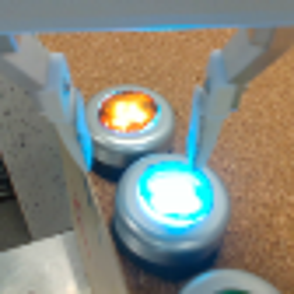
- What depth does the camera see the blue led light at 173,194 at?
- 20.6 cm
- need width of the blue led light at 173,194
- 4.2 cm
